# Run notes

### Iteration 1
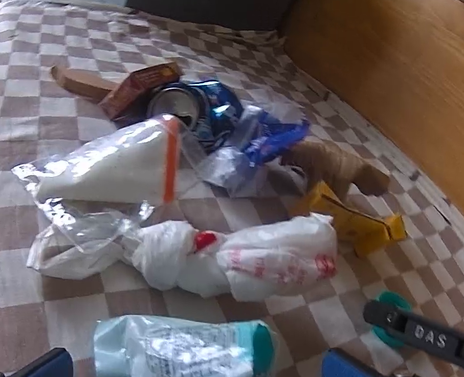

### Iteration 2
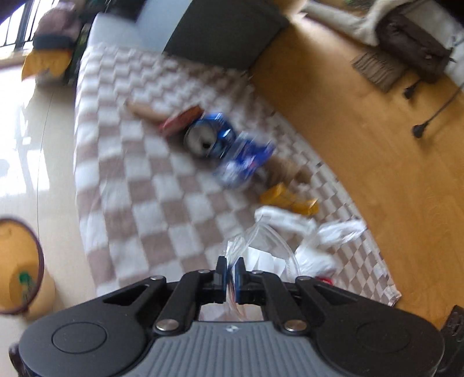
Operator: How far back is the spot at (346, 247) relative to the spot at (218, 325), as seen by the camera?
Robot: 0.413 meters
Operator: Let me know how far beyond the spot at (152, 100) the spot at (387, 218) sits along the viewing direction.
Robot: 0.098 meters
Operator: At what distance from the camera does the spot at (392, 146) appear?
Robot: 0.441 meters
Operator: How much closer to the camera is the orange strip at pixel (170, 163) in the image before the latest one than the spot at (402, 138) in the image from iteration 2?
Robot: 0.149 meters
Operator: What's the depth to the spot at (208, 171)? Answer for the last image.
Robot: 0.356 meters
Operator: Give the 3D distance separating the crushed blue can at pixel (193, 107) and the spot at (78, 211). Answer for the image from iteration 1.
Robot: 0.162 meters
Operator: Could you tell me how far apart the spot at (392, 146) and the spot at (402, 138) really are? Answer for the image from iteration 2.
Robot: 0.041 meters
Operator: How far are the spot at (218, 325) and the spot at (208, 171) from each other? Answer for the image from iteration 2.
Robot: 0.314 meters
